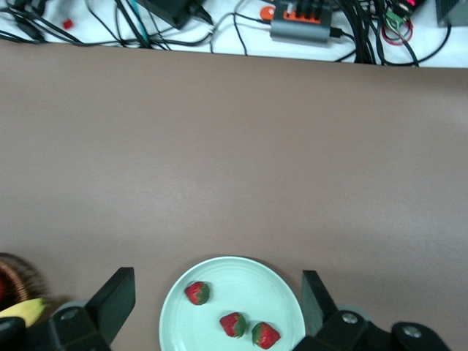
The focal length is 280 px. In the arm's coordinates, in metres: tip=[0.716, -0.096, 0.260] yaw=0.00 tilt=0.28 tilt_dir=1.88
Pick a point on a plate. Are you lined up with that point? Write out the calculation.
Plate: pixel (244, 287)
Spot straight below the gripper: (245, 252)
Offset right in the picture ≈ -0.003 m
Offset up in the picture ≈ -0.048 m
Picture right, in the arm's axes = (cos(yaw), sin(yaw)) = (cos(0.00), sin(0.00)) = (1.000, 0.000)
Picture up, in the arm's axes = (-sin(yaw), cos(yaw)) = (0.000, 1.000)
Move = offset right * picture right + offset up * picture up = -0.003 * (1.000, 0.000) + (-0.048) * (0.000, 1.000) = (-0.003, -0.048) m
Goal = tip + move = (0.716, -0.096) + (-0.003, -0.048) = (0.713, -0.144) m
Length of the move = sqrt((-0.003)^2 + (-0.048)^2) = 0.048 m
Lined up (within 0.02 m)? 0.048 >= 0.02, so no
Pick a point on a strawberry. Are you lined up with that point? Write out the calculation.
Strawberry: pixel (232, 323)
Spot straight below the gripper: (245, 252)
Offset right in the picture ≈ -0.018 m
Offset up in the picture ≈ -0.091 m
Picture right, in the arm's axes = (cos(yaw), sin(yaw)) = (cos(0.00), sin(0.00)) = (1.000, 0.000)
Picture up, in the arm's axes = (-sin(yaw), cos(yaw)) = (0.000, 1.000)
Move = offset right * picture right + offset up * picture up = -0.018 * (1.000, 0.000) + (-0.091) * (0.000, 1.000) = (-0.018, -0.091) m
Goal = tip + move = (0.716, -0.096) + (-0.018, -0.091) = (0.698, -0.187) m
Length of the move = sqrt((-0.018)^2 + (-0.091)^2) = 0.093 m
Lined up (within 0.02 m)? 0.093 >= 0.02, so no
